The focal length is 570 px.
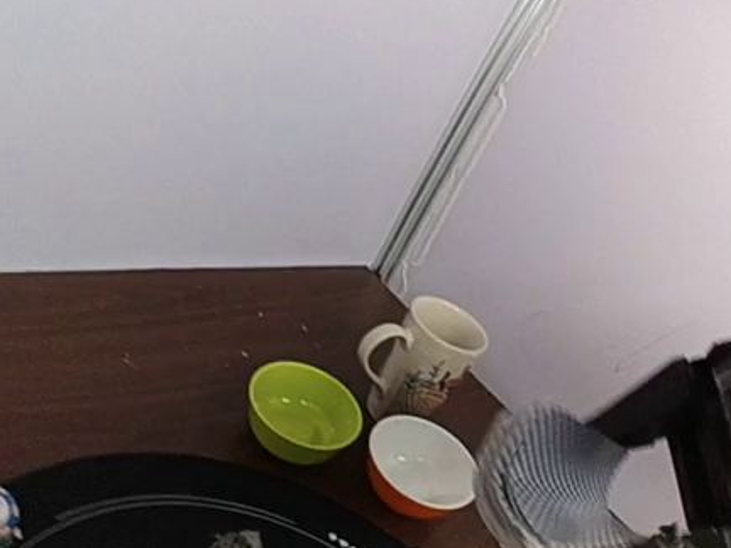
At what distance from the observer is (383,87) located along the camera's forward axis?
2.470 feet

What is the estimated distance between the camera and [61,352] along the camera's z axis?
50.4cm

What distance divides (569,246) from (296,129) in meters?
0.405

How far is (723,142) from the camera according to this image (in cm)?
60.0

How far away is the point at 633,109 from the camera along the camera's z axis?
68.8 centimetres

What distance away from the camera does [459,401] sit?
73.1 cm

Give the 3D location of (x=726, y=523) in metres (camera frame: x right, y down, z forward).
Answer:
(0.134, 0.096, 0.170)

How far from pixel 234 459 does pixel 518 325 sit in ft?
1.583

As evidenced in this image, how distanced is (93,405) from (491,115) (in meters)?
0.688

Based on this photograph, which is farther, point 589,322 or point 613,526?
point 589,322

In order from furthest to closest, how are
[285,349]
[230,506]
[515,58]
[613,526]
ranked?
[515,58] → [285,349] → [230,506] → [613,526]

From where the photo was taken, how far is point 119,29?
49.9 centimetres

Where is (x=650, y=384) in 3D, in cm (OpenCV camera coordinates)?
(11.3, 4.5, 20.4)

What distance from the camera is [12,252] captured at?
21.82 inches

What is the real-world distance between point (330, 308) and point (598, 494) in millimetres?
606

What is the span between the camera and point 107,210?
0.607 m

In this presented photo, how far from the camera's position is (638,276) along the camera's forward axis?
2.257 feet

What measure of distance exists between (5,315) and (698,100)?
0.841 m

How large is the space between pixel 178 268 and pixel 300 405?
0.262m

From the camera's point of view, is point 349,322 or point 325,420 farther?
point 349,322

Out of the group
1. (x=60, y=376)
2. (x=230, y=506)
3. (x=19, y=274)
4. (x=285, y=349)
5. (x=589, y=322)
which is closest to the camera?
(x=230, y=506)

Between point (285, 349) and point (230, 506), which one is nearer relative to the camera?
point (230, 506)

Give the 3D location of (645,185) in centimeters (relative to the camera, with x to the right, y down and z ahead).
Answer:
(36.6, -11.9, 67.9)
